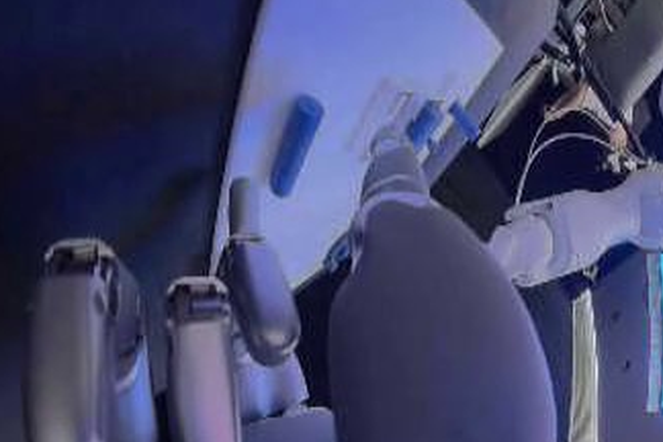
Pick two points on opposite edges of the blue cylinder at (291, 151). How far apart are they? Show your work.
True span: about 4.8 cm
Endpoints: (274, 194), (312, 99)
Span in pixels = sqrt((312 - 274)^2 + (194 - 99)^2) = 102 px
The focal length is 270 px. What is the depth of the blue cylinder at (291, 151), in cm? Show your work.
Distance from the camera = focal length * true span / span in pixels = 270 * 4.8 / 102 = 12.7 cm
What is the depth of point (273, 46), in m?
0.095
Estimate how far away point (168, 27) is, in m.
0.068
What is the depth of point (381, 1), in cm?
10.9
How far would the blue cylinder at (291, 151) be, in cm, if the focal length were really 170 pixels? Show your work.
Distance from the camera = focal length * true span / span in pixels = 170 * 4.8 / 102 = 8.0 cm
